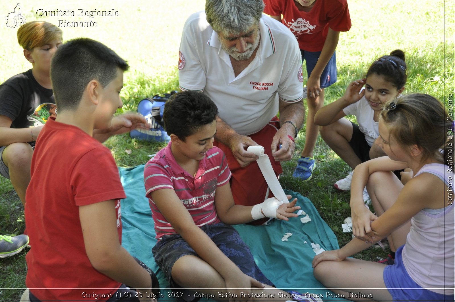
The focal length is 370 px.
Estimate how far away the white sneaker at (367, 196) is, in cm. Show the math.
Edge pixels: (364, 188), (369, 204)
True size parallel to the image plane ≈ 13.8 cm
Size in pixels = √((369 - 364)² + (204 - 188)²) = 17 px
Distance from the camera = focal length · true size / size in pixels = 370 · 13.8 / 17 = 300.4 cm
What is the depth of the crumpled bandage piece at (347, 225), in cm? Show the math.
Edge pixels: (347, 217), (347, 232)
True size parallel to the image plane ≈ 11.3 cm
Size in pixels = 232 - 217 = 15 px
Distance from the camera = focal length · true size / size in pixels = 370 · 11.3 / 15 = 278.7 cm
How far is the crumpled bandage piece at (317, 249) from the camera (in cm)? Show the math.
Edge pixels: (311, 242), (320, 253)
True size parallel to the image plane ≈ 9.7 cm
Size in pixels = √((320 - 311)² + (253 - 242)²) = 14 px
Distance from the camera = focal length · true size / size in pixels = 370 · 9.7 / 14 = 256.4 cm
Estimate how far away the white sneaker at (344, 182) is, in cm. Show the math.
Edge pixels: (333, 184), (353, 171)
True size parallel to the image plane ≈ 20.2 cm
Size in pixels = √((353 - 333)² + (184 - 171)²) = 24 px
Distance from the camera = focal length · true size / size in pixels = 370 · 20.2 / 24 = 311.4 cm
